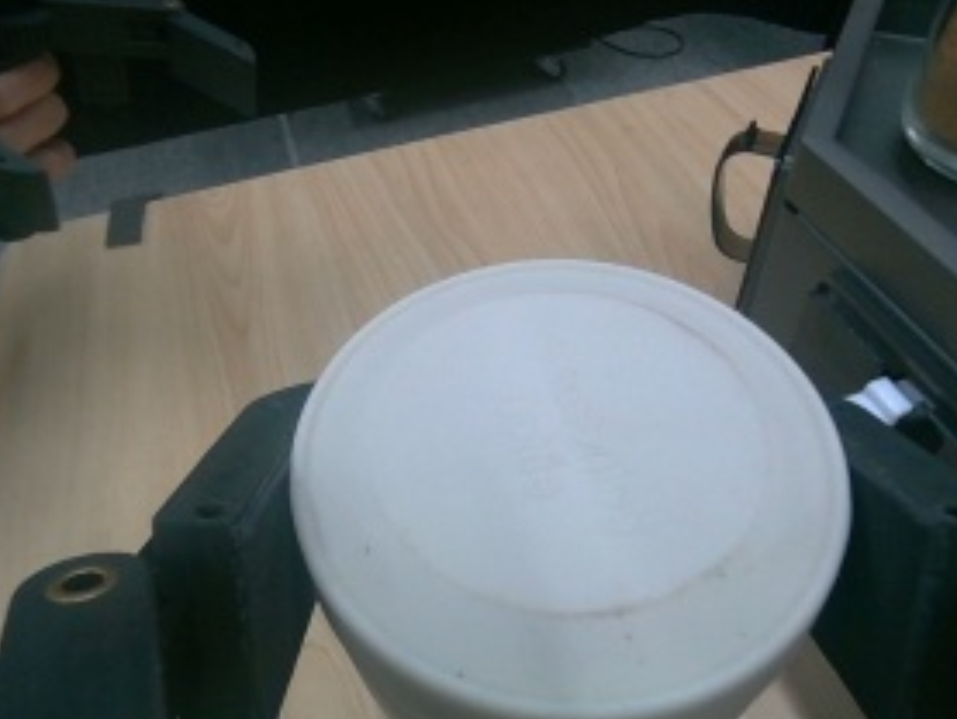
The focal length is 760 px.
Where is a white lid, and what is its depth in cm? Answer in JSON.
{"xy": [571, 489], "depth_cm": 8.0}
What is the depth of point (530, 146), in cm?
58.2
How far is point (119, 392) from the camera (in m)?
0.42
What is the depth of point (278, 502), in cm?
7.9
